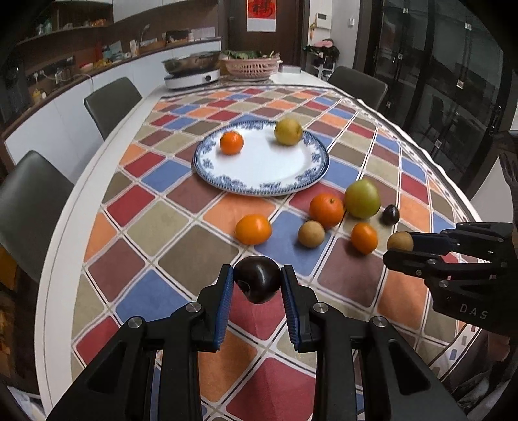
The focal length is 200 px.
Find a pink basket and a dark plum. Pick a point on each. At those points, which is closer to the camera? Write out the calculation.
Pink basket: pixel (251, 66), depth ~ 61.0 cm
Dark plum: pixel (258, 278), depth ~ 11.1 cm
Compare the depths: 11.1 < 61.0
Closer to the camera: dark plum
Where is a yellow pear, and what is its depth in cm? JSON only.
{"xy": [288, 130], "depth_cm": 30.8}
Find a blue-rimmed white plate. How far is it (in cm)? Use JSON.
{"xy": [259, 187], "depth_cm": 25.3}
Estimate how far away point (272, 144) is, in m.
0.336
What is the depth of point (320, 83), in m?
0.749
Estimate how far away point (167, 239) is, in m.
0.218
